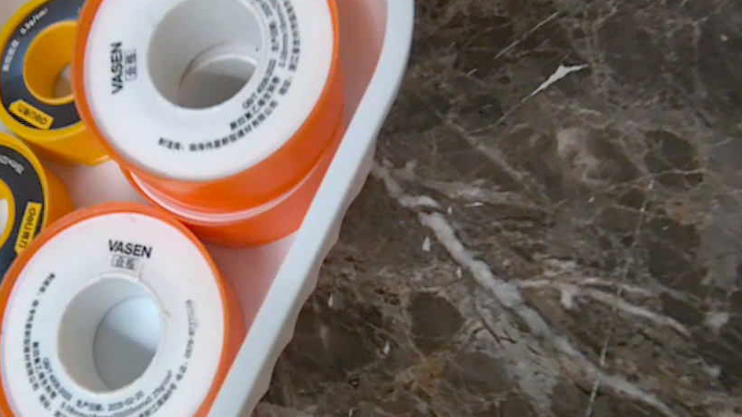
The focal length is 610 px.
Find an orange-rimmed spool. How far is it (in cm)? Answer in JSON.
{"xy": [208, 83], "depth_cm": 17.3}
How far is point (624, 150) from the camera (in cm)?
18.8
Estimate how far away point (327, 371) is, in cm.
18.8
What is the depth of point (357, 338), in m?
0.188
